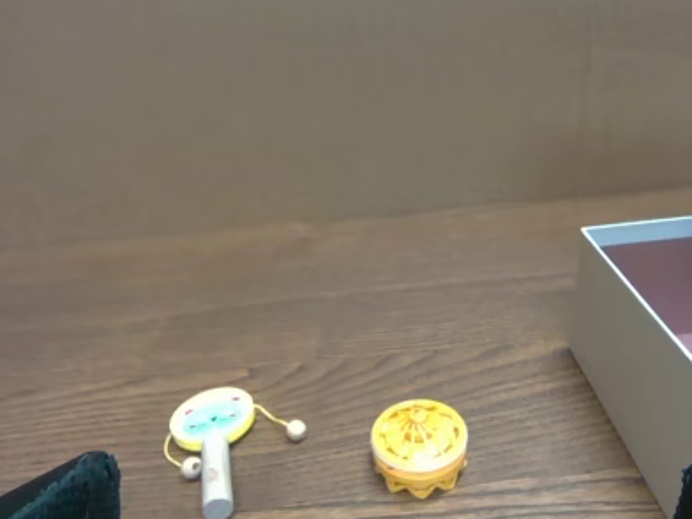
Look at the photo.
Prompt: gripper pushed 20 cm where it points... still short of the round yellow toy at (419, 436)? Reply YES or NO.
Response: NO

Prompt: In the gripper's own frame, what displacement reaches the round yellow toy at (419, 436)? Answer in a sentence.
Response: Go 1.0 cm to the right, 13.7 cm down and 16.6 cm forward.

